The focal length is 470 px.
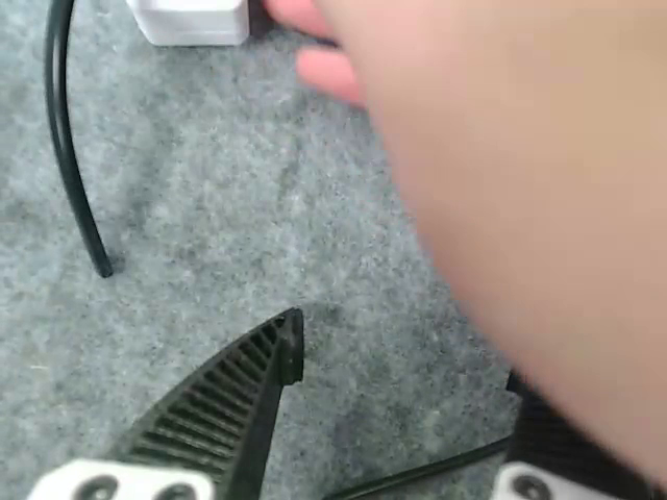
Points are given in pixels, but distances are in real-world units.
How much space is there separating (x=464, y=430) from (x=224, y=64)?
127mm

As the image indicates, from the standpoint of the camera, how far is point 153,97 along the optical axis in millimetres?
132

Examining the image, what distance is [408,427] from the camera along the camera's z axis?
0.446 ft

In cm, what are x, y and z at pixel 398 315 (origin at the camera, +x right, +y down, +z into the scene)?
(1.6, 1.9, 13.8)

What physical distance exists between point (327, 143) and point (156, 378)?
0.266 feet

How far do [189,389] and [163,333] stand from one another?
38 millimetres

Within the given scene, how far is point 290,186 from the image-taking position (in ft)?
0.445

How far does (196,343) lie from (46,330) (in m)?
0.038

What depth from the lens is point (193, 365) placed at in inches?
5.03

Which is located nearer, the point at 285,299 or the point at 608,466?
the point at 608,466

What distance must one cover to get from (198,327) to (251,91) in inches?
2.71

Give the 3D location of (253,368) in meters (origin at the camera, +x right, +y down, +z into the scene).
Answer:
(-0.020, 0.026, 0.105)

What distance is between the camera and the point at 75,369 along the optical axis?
123mm

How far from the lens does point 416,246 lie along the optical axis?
5.53 inches

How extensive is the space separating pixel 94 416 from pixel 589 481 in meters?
0.115

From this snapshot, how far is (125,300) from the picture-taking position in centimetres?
12.6

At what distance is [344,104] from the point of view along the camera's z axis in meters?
0.140

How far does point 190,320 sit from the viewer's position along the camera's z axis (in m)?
0.129

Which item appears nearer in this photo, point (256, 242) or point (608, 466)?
point (608, 466)

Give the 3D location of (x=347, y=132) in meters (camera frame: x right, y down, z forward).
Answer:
(0.001, -0.035, 0.140)

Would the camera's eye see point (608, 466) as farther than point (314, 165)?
No
